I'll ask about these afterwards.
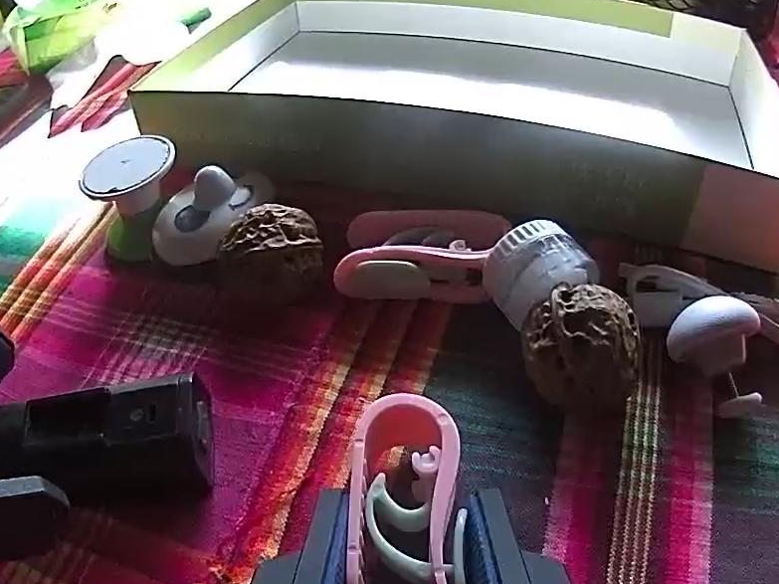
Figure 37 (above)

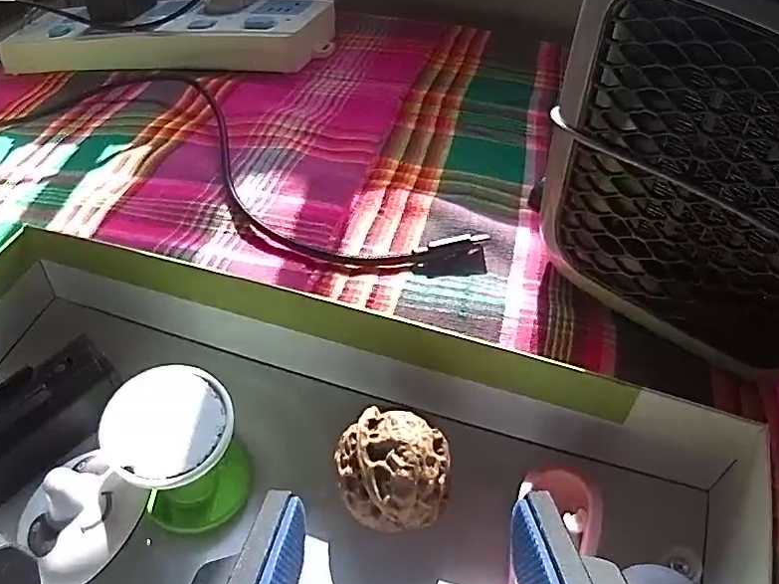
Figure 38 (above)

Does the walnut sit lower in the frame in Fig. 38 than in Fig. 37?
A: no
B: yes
B
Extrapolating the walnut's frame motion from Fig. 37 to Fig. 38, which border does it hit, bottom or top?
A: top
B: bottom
B
